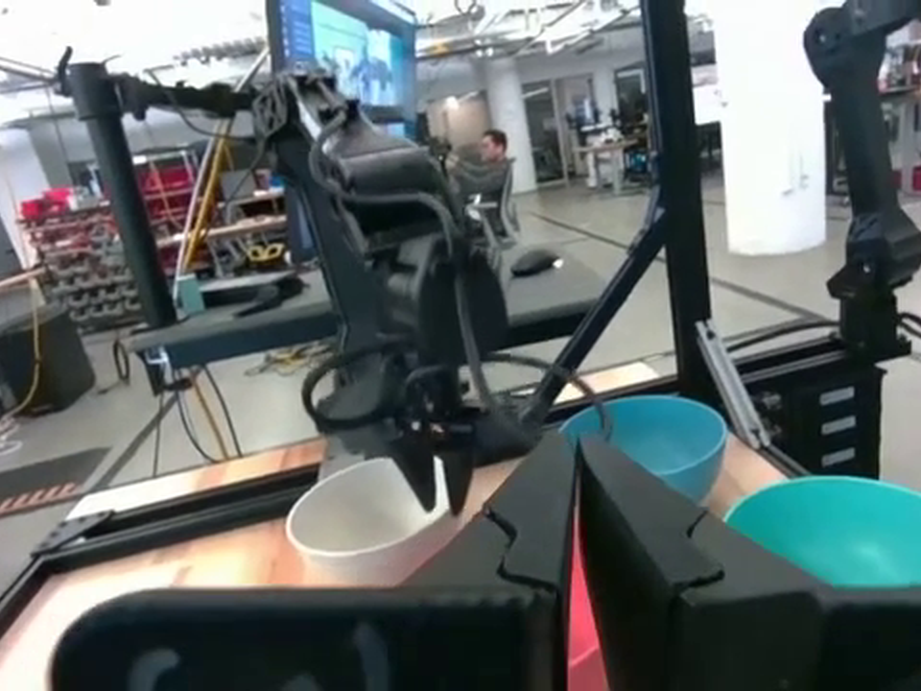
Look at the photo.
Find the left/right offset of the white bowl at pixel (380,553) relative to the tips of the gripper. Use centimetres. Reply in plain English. To line the gripper up with the white bowl at pixel (380,553), it needs to move 10.9 centimetres to the left.
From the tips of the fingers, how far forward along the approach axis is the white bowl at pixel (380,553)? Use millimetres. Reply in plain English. Depth-wise, along the approach, the white bowl at pixel (380,553) lies in front of the fingers by 275 millimetres.
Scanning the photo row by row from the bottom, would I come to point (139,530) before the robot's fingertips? Yes.
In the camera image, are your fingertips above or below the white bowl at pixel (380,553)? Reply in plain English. The fingertips appear above the white bowl at pixel (380,553) in the camera image.
